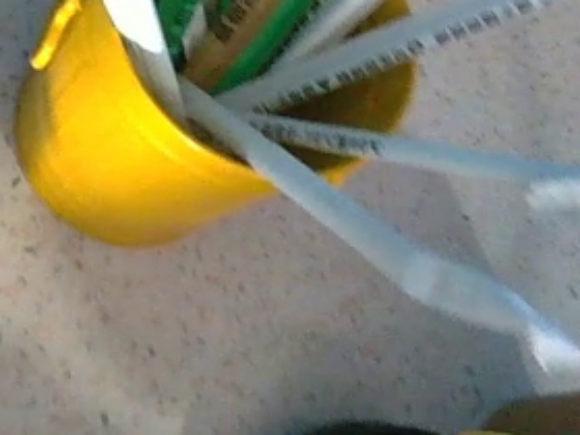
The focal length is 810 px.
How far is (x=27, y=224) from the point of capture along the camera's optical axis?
286 millimetres

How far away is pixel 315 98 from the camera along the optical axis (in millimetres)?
259

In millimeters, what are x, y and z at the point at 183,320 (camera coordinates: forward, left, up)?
(310, 41, -39)

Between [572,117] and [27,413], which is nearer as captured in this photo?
[27,413]

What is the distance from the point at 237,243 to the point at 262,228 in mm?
13

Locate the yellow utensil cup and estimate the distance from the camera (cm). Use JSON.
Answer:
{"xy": [143, 129], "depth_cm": 20.6}

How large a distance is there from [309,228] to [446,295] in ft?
0.65

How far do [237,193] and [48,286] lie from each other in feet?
0.32

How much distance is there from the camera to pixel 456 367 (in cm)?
37.2

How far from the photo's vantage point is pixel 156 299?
0.31 meters

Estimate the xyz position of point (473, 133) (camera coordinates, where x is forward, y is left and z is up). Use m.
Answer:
(0.405, -0.088, 0.041)

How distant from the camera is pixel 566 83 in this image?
0.44m

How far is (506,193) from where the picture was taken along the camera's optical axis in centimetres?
40.8

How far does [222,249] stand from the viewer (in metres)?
0.33

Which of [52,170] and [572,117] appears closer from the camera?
[52,170]

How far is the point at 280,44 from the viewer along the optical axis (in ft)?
0.82

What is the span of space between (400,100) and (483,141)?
0.598 feet

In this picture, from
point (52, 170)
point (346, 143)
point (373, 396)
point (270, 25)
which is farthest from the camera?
point (373, 396)
